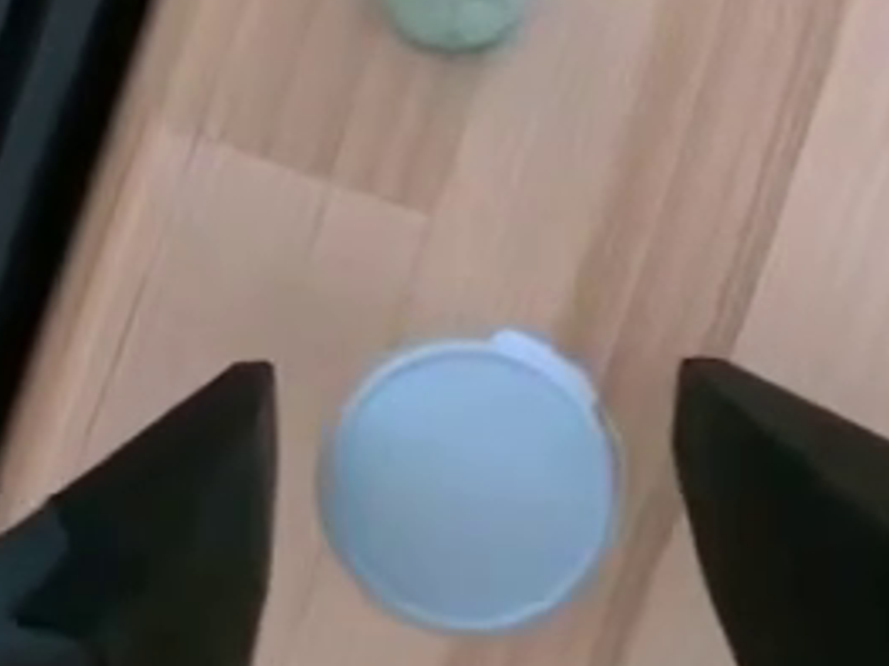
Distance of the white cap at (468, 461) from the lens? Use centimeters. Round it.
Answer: 10 cm.
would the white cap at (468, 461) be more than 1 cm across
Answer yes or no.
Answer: Yes.
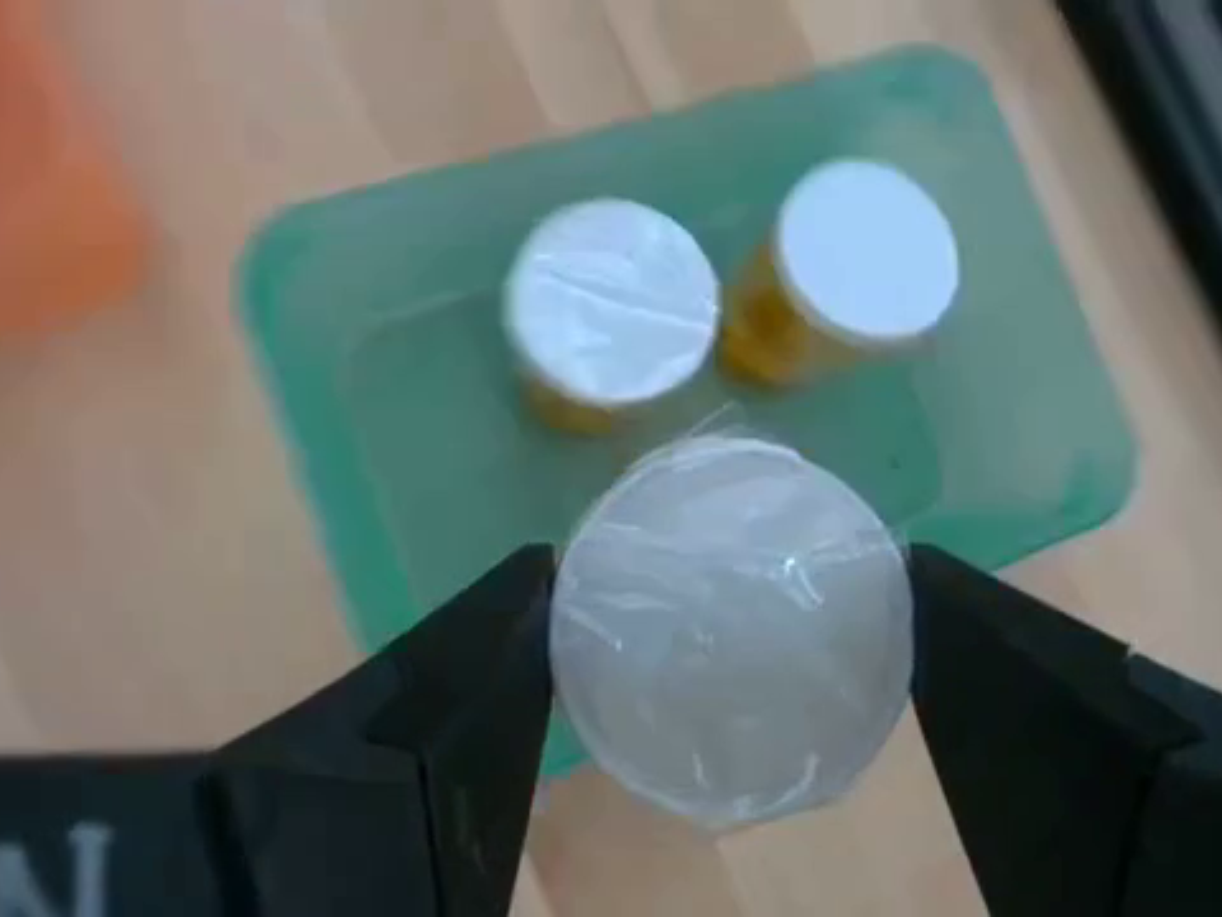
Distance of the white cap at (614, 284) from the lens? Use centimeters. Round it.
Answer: 18 cm.
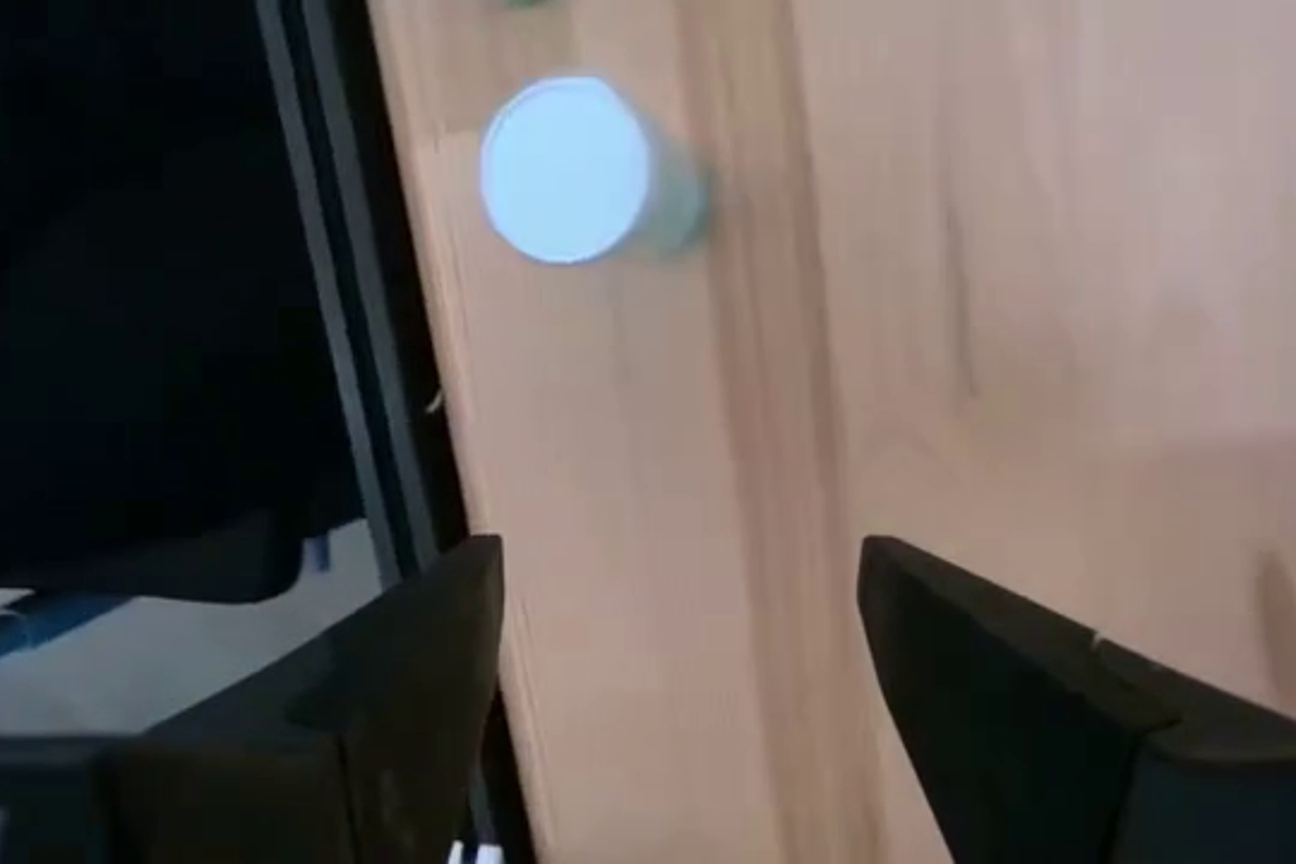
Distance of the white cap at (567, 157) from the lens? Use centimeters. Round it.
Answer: 11 cm.
